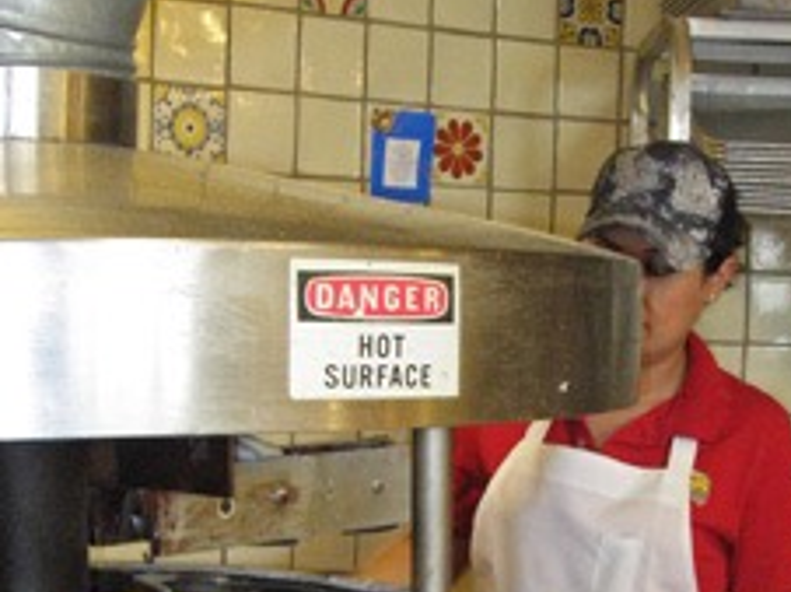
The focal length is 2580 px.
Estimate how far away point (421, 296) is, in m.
2.06
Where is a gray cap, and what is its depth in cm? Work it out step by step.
Position in the image: (666, 204)
Edge pixels: (596, 180), (740, 232)
Span in pixels = √((740 - 596)² + (232 - 180)²) = 153 px
Actual span ≈ 19.1 cm
Depth = focal length · actual span / span in pixels = 2580 · 19.1 / 153 = 322.1 cm
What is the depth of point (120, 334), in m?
1.96
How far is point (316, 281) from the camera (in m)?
2.02
